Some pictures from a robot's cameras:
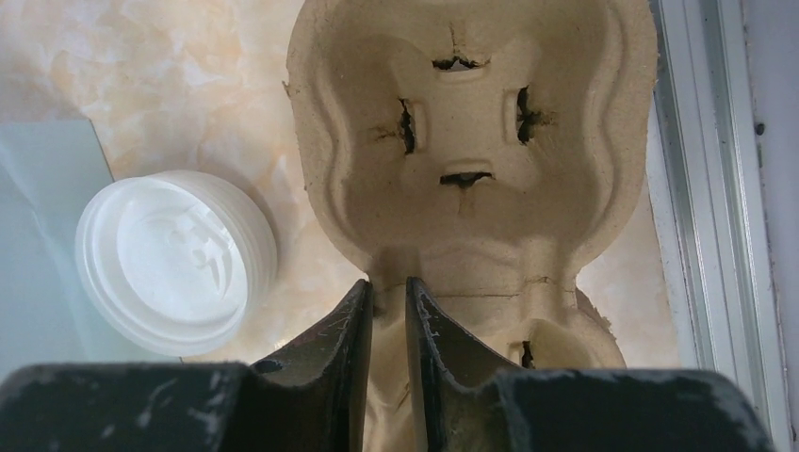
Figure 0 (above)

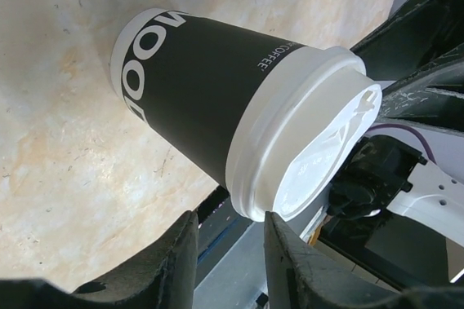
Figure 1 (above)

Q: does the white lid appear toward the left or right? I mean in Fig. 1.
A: right
